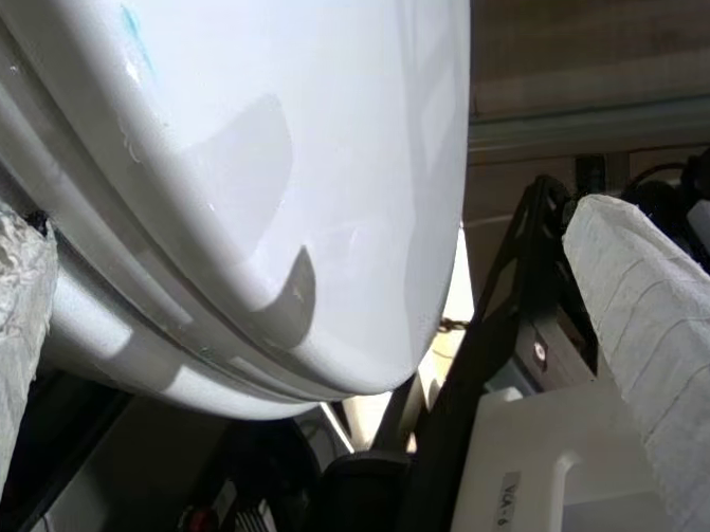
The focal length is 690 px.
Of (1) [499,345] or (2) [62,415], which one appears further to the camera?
(1) [499,345]

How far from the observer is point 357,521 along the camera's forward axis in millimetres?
427

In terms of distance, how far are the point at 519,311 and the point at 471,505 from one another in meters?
0.16

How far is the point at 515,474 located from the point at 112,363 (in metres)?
0.27

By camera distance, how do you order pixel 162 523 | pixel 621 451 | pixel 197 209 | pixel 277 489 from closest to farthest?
pixel 197 209 < pixel 621 451 < pixel 162 523 < pixel 277 489

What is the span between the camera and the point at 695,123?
1443 millimetres

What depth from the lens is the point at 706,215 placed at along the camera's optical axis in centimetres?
54.3

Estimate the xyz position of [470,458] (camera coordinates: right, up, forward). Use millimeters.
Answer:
(62, -106, 387)

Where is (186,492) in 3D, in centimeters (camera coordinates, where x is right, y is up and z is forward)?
(-11.0, -14.9, 43.5)

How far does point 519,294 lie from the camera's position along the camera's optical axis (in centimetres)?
49.9

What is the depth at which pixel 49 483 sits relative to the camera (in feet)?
1.06

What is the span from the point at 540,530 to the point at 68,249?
0.922ft

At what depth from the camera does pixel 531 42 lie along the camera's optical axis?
5.170 feet

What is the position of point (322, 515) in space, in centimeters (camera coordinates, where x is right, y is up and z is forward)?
(-2.2, -16.3, 44.4)

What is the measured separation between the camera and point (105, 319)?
0.14 metres

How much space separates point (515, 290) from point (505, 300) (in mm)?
17

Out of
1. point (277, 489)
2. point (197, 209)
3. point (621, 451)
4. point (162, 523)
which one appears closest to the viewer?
point (197, 209)

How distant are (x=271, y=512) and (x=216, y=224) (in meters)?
0.42

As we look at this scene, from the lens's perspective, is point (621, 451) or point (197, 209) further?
point (621, 451)

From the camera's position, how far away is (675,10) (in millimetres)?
1474

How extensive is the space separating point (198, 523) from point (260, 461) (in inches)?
3.17

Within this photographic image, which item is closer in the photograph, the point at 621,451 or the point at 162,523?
the point at 621,451

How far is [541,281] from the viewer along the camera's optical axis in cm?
53.3
